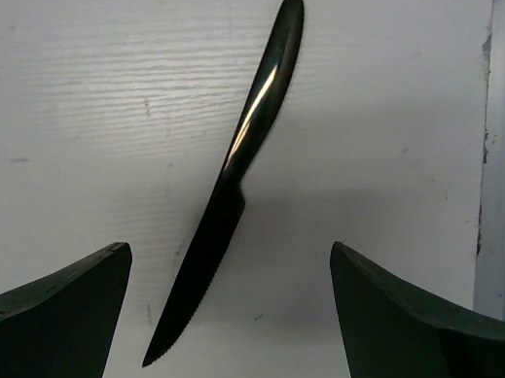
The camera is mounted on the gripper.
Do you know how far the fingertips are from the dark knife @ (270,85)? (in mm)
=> 86
